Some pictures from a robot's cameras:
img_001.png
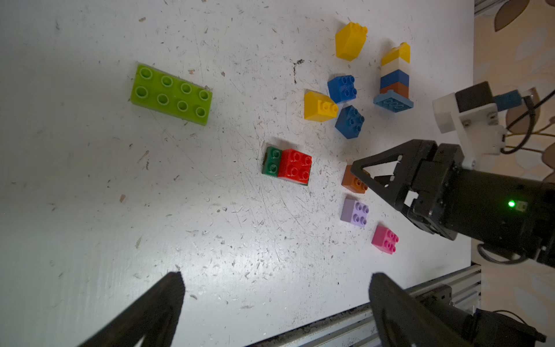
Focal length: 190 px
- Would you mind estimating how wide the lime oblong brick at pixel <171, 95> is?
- 3.4 cm
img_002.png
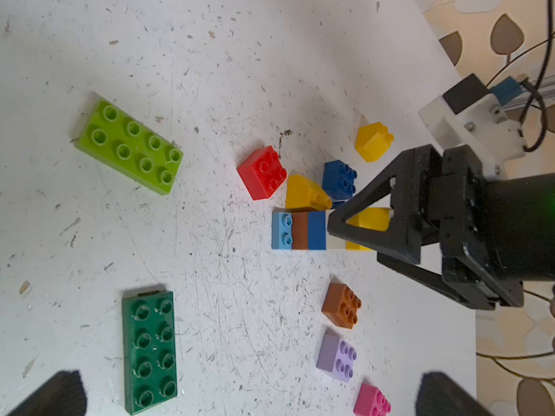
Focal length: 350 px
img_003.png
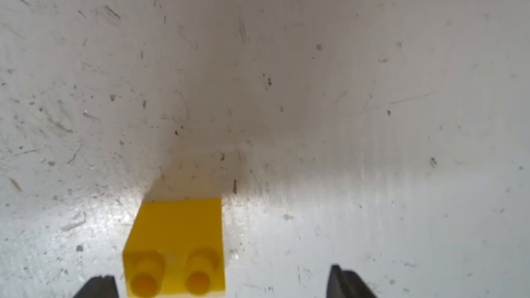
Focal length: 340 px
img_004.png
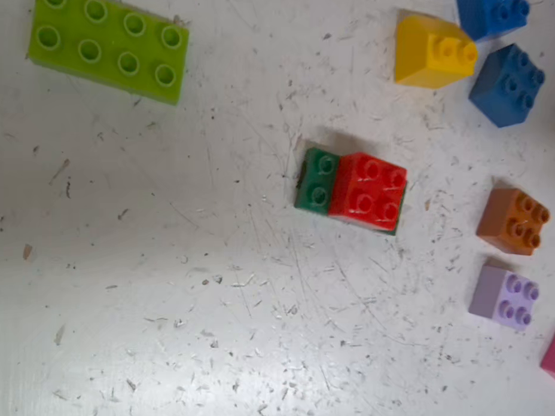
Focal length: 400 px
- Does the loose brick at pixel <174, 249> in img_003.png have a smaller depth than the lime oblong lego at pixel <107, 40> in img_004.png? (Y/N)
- Y
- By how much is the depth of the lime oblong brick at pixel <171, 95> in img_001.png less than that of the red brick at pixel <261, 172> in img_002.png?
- 10.8 cm
